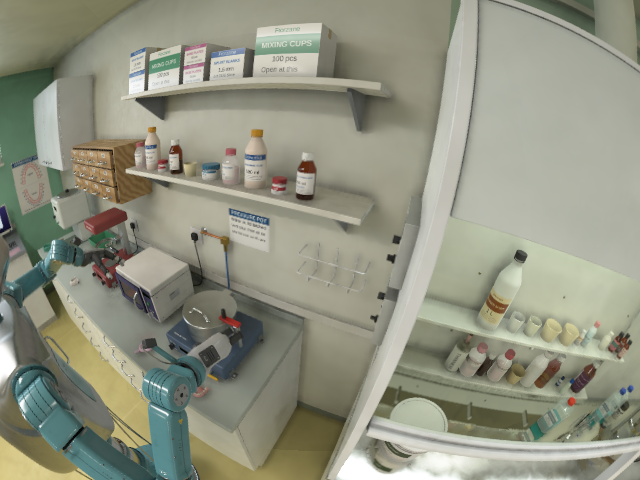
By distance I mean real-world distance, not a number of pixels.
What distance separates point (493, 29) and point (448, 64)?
0.940ft

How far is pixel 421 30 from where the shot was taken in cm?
58.2

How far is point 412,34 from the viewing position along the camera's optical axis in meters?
0.60

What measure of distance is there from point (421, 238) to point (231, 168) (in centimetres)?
64.3

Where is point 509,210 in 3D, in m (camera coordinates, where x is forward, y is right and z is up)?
(0.318, 0.272, 0.042)

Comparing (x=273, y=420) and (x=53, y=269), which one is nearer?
(x=53, y=269)

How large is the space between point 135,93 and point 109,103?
73.3cm

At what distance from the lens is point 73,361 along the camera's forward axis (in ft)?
4.79

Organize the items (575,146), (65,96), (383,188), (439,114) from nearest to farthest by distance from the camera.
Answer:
1. (575,146)
2. (439,114)
3. (383,188)
4. (65,96)

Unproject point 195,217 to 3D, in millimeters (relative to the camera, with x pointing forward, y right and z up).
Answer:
(1232, -618, 112)

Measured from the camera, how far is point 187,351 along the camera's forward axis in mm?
922

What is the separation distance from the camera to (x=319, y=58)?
586 mm

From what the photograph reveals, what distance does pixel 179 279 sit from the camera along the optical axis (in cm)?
116.2

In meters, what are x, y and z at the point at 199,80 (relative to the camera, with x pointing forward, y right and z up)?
(0.719, -0.399, 0.528)

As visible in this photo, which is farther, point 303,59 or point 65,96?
point 65,96

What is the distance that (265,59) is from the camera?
0.62 metres

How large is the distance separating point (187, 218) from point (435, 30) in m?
1.33

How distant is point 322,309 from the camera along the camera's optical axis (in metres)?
1.16

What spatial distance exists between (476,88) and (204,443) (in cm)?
205.3

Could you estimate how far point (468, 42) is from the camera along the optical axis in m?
0.27

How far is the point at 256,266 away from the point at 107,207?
146.8 cm

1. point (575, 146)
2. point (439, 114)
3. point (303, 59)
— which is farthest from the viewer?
point (439, 114)
